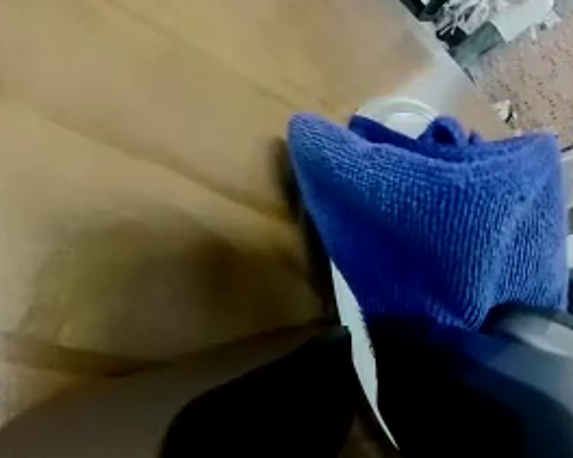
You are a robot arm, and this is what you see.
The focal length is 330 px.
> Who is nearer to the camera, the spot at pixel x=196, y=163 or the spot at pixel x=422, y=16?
spot at pixel x=196, y=163
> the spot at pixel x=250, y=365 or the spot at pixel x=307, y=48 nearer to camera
spot at pixel x=250, y=365
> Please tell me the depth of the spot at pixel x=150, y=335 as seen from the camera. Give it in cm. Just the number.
8.3
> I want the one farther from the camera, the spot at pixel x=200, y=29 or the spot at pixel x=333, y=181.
spot at pixel x=200, y=29
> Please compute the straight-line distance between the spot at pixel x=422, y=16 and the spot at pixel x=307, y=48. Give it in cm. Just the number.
243.2
